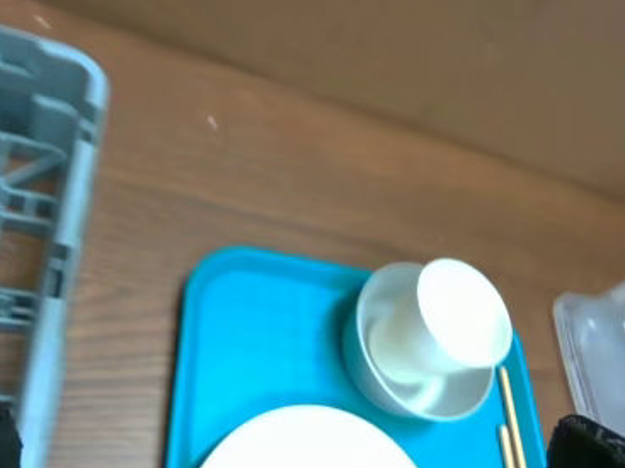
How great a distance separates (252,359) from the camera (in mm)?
394

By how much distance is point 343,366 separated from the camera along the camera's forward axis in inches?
16.67

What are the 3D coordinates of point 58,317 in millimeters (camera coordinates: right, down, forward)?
(-118, 39, 252)

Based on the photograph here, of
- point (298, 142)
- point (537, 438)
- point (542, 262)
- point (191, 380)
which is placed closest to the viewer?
point (191, 380)

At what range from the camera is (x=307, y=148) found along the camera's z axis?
0.527 meters

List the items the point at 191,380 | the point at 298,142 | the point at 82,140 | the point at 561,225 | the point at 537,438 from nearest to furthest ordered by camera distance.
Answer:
the point at 82,140 < the point at 191,380 < the point at 537,438 < the point at 298,142 < the point at 561,225

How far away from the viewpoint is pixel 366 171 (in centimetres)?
54.9

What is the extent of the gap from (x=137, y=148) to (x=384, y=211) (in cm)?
23.2

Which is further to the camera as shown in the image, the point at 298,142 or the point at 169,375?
the point at 298,142

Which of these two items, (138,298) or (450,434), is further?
(450,434)

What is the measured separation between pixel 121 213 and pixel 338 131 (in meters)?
0.242

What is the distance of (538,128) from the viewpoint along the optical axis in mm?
621

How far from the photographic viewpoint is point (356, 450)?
1.235 ft

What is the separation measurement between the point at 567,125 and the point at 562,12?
154 millimetres

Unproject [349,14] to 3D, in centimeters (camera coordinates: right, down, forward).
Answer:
(3.2, -19.3, 48.9)

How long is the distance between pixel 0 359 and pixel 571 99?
56.7 centimetres

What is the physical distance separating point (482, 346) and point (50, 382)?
0.877ft

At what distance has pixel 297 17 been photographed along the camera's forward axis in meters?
0.492

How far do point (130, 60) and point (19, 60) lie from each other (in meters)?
0.164

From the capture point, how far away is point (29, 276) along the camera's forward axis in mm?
349

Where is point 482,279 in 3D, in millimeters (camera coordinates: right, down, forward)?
(122, 33, 404)

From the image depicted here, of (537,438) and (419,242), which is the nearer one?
(537,438)

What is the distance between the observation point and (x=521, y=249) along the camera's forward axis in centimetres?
59.4
